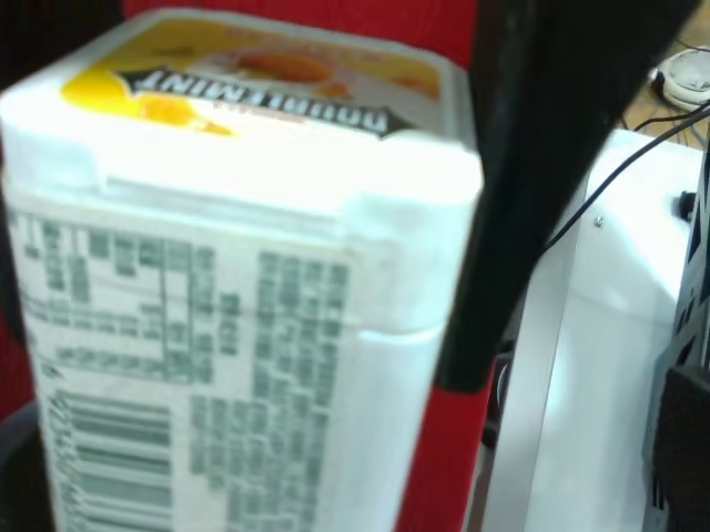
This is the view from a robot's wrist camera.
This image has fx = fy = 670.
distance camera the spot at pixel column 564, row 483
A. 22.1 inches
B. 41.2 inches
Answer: A. 22.1 inches
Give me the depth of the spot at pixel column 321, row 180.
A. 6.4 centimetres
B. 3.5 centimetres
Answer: A. 6.4 centimetres
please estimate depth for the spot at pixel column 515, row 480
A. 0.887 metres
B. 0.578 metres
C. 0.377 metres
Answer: B. 0.578 metres
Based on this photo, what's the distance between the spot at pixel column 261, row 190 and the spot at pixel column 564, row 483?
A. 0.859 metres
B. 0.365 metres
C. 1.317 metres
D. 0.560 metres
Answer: D. 0.560 metres
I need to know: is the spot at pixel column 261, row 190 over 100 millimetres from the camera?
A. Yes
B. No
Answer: B. No
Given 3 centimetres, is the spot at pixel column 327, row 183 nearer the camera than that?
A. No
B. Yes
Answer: A. No
